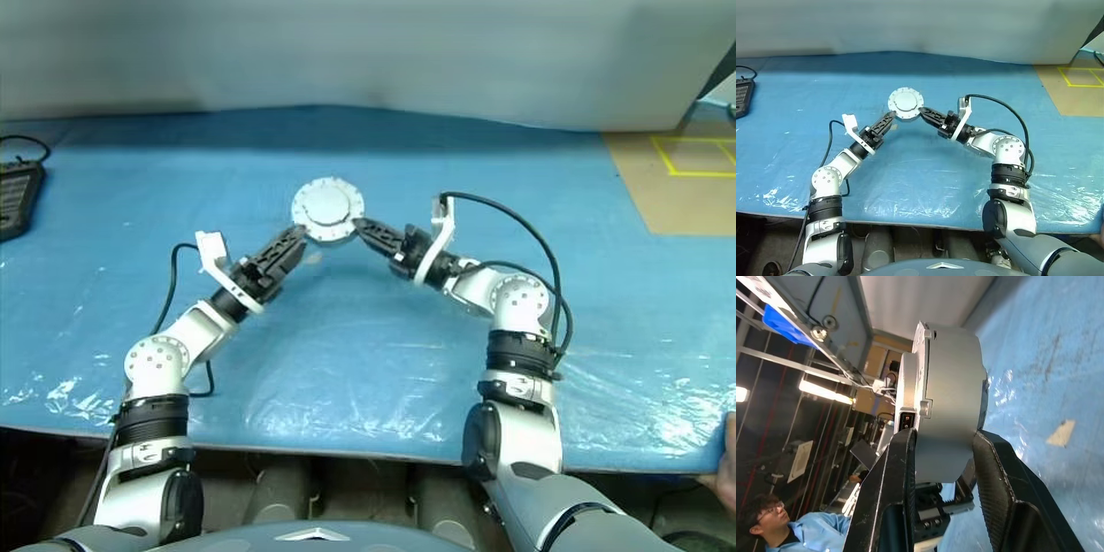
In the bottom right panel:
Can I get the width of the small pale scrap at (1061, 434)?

1.6 centimeters

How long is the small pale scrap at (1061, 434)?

2.6 centimeters

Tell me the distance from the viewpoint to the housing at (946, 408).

9.4 centimeters

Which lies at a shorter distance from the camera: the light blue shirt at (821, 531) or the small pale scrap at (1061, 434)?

The small pale scrap

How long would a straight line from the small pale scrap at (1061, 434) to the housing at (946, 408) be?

16.1 centimeters

